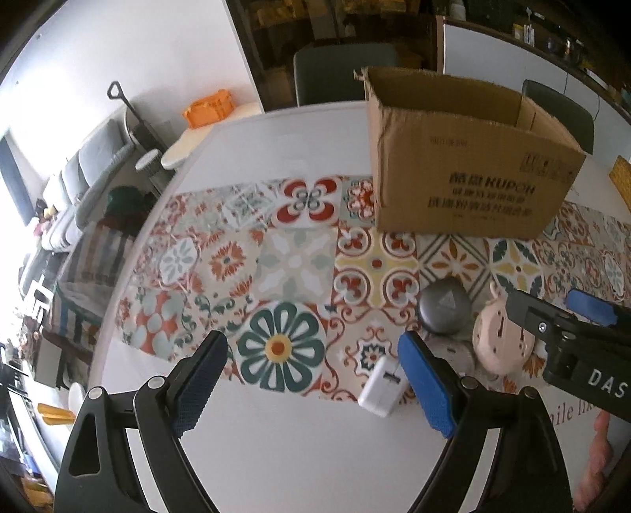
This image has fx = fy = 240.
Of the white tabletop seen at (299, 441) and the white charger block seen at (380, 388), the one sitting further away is the white tabletop.
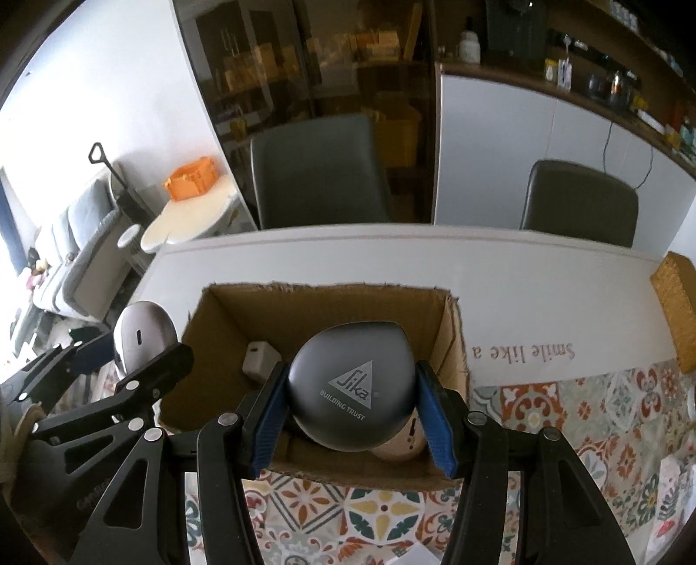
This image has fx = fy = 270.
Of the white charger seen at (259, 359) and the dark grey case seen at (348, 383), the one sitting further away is the white charger.
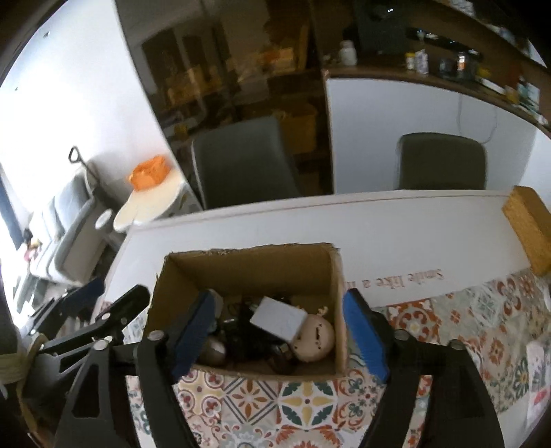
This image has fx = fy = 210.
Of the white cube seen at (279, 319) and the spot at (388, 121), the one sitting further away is the spot at (388, 121).
